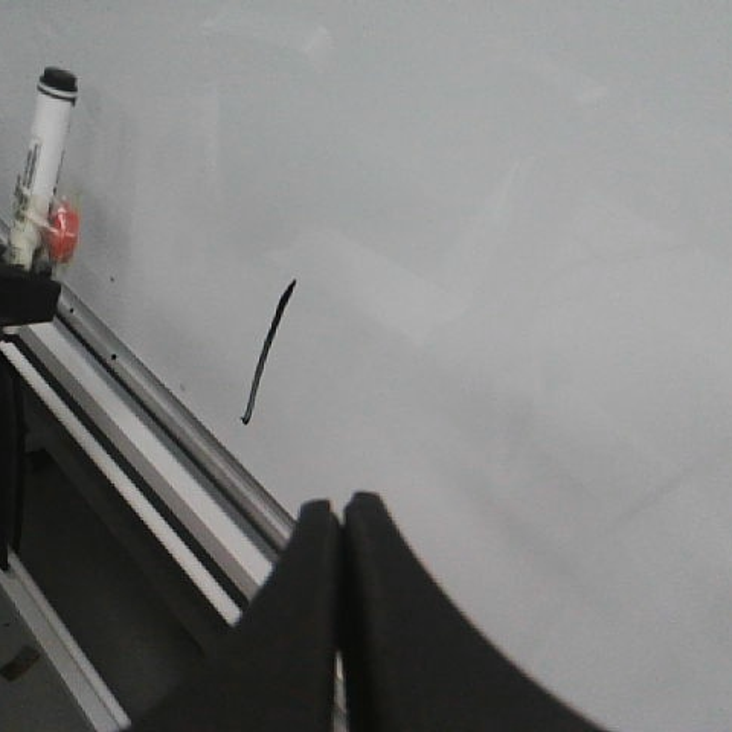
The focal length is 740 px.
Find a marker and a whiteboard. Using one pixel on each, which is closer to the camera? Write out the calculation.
Marker: pixel (58, 84), depth ≈ 30.8 cm
Whiteboard: pixel (543, 220), depth ≈ 22.2 cm
Depths: 22.2 < 30.8
Closer: whiteboard
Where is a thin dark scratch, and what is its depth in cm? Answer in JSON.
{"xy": [282, 304], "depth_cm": 31.2}
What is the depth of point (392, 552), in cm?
9.2
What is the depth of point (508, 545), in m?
0.27
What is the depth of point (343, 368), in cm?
30.0
